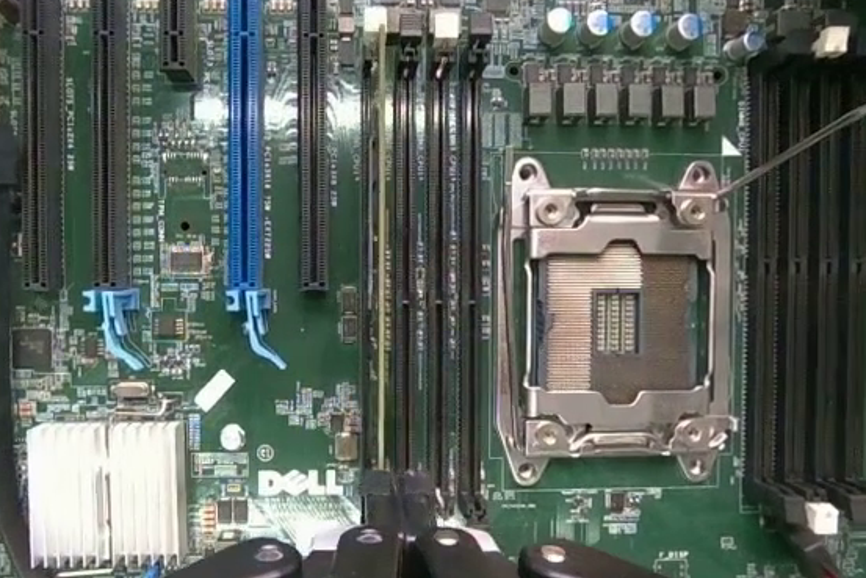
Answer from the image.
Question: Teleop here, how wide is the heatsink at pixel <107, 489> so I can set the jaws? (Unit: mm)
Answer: 44 mm

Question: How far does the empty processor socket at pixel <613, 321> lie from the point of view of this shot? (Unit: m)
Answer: 0.195 m

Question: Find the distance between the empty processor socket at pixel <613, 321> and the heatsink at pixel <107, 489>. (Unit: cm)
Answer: 16.4 cm

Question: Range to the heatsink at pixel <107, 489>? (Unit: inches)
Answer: 7.2 in

